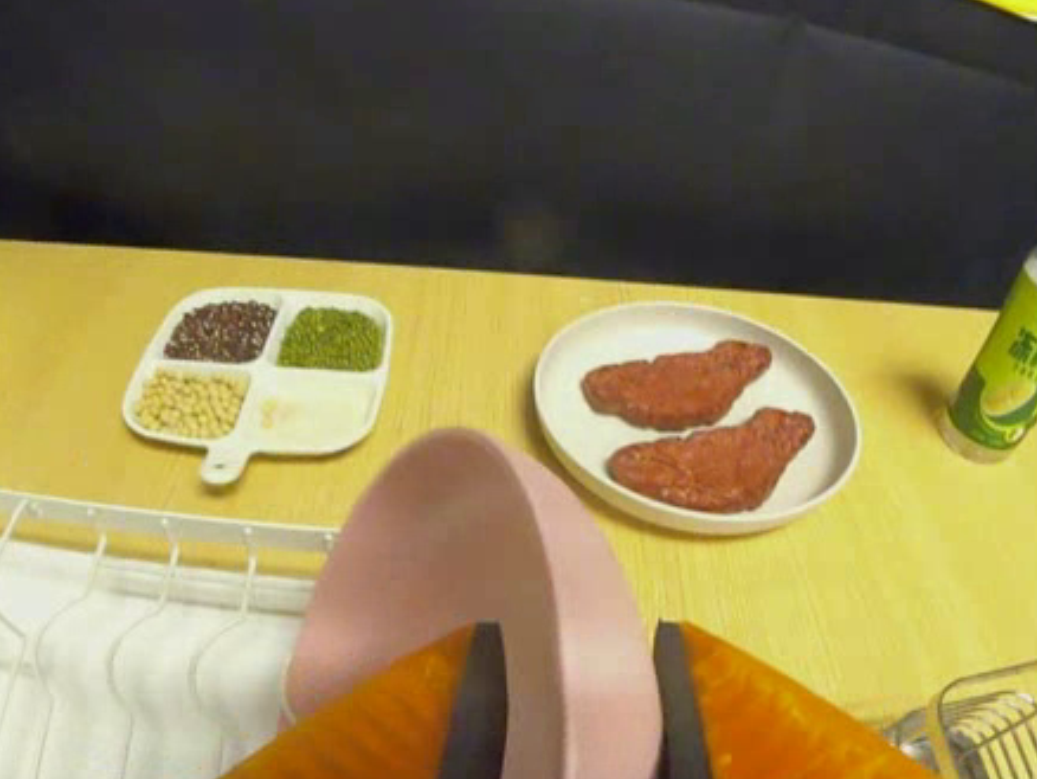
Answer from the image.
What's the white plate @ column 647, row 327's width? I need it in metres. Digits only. 0.188
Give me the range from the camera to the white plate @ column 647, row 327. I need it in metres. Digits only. 0.503
